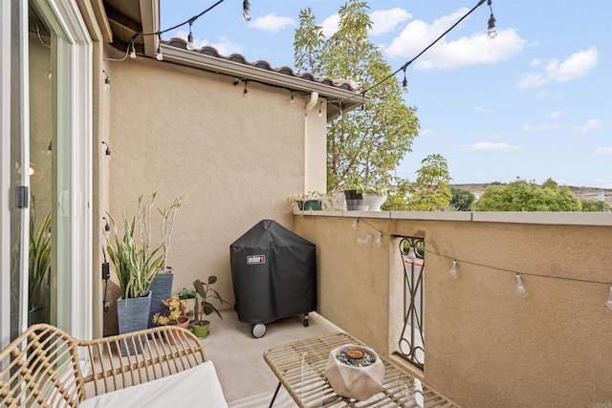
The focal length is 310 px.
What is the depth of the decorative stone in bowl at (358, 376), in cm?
127.6
